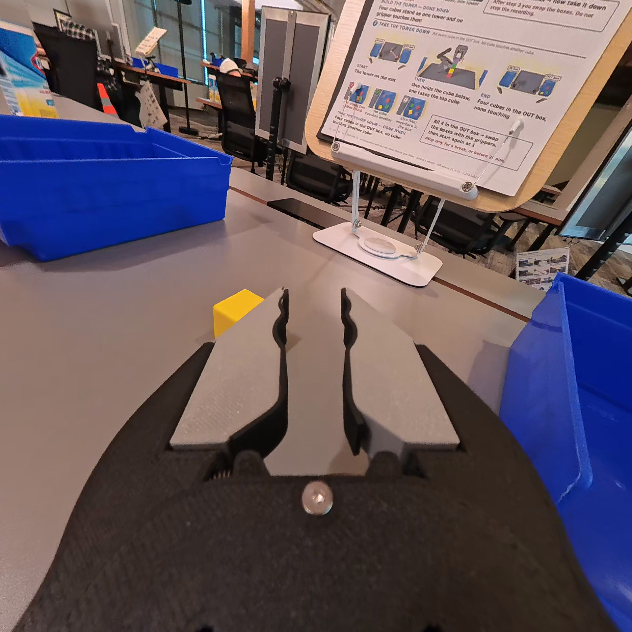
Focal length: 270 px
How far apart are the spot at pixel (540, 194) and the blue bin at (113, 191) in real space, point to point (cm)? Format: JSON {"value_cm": 460.6}
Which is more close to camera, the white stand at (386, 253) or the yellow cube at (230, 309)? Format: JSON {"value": "yellow cube"}
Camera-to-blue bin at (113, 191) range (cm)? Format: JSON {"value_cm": 30.6}
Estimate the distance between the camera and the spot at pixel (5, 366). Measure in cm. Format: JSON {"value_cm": 19.2}
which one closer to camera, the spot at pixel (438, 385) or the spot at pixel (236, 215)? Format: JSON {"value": "spot at pixel (438, 385)"}
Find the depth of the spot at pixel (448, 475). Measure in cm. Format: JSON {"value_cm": 5.7}
